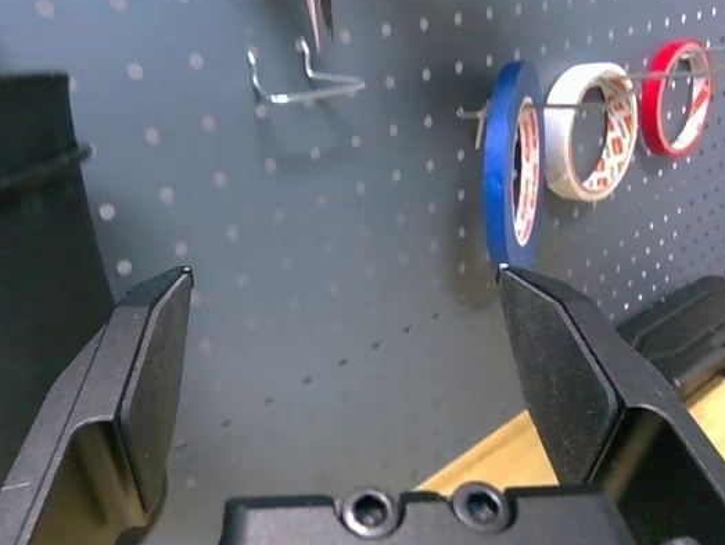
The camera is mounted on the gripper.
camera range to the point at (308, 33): 0.238 meters
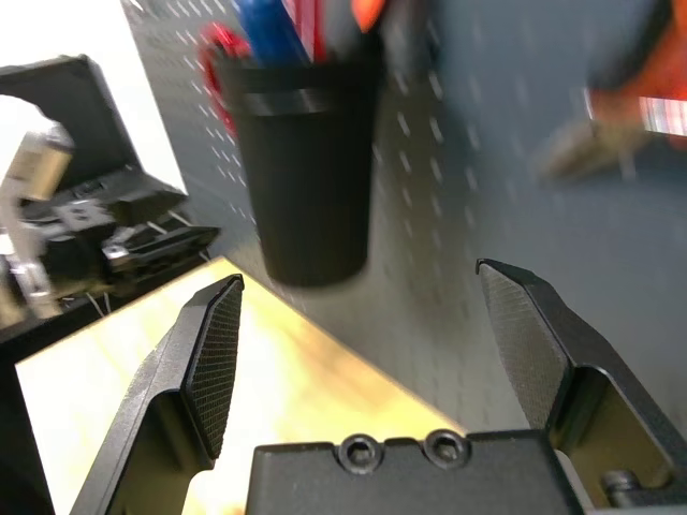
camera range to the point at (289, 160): 0.187 meters
